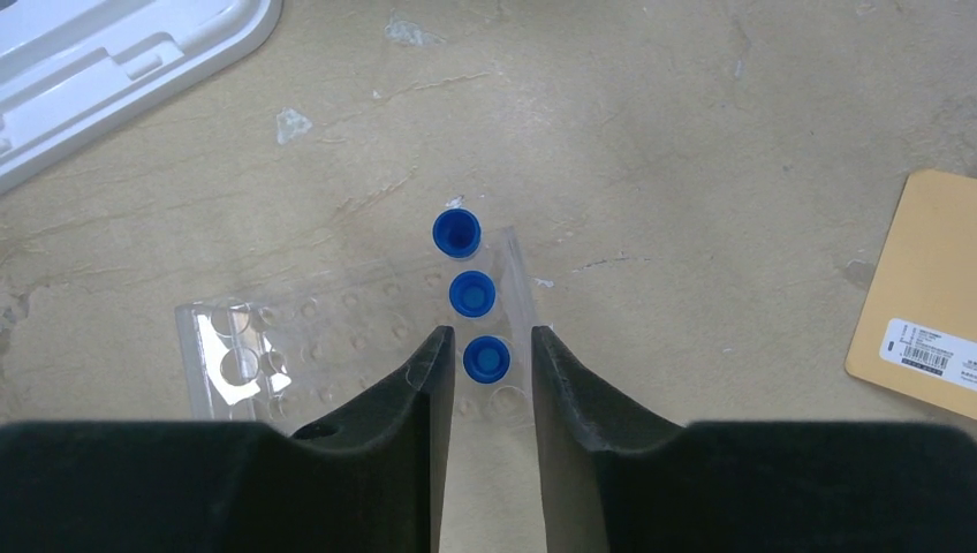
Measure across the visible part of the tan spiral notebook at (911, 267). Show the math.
Actual size ~ 10.2 cm
Opposite edges: (911, 175), (911, 395)
Size in the image = 395 - 175 = 220 px
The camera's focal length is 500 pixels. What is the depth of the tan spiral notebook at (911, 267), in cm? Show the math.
Distance = focal length * actual size / size in the image = 500 * 10.2 / 220 = 23.2 cm
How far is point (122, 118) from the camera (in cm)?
22.6
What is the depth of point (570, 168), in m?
0.231
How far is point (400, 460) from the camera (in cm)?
6.5
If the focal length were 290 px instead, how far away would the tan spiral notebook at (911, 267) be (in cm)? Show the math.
Distance = focal length * actual size / size in the image = 290 * 10.2 / 220 = 13.4 cm
